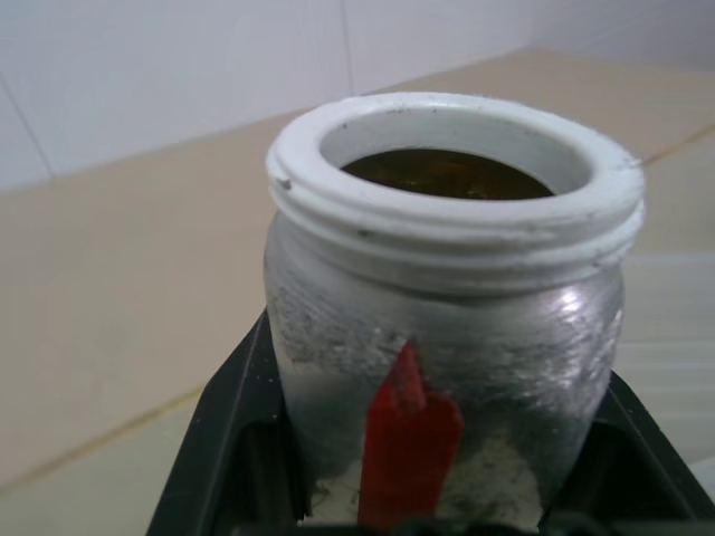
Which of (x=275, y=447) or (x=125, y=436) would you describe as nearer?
(x=275, y=447)

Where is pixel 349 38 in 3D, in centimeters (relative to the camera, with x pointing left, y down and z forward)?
(1.0, -31.2, 59.1)

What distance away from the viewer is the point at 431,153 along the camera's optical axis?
67 millimetres

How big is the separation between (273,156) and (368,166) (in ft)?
0.052

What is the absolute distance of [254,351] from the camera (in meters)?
0.069

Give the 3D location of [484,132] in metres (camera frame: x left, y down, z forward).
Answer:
(-0.018, -0.020, 0.064)

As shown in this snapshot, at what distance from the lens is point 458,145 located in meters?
0.065

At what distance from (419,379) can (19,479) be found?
189mm

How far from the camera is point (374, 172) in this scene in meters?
0.067

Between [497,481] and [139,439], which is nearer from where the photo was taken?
[497,481]

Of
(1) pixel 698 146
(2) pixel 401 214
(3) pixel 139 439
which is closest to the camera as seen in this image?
(2) pixel 401 214

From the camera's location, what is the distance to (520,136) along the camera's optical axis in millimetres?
62

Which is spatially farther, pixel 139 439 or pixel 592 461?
pixel 139 439

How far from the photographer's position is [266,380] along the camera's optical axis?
0.064 metres

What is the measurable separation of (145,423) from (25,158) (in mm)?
426

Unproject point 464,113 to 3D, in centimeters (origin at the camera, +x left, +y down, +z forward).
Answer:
(-1.5, -2.3, 6.3)

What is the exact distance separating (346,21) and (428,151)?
60.1 cm

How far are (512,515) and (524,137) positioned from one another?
53 millimetres

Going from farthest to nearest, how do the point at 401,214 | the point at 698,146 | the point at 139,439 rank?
1. the point at 698,146
2. the point at 139,439
3. the point at 401,214

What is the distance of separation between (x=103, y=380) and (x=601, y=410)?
0.213 meters

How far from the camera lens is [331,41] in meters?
0.581

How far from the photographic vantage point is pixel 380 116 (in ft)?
0.208

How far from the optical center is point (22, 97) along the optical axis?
1.466 feet
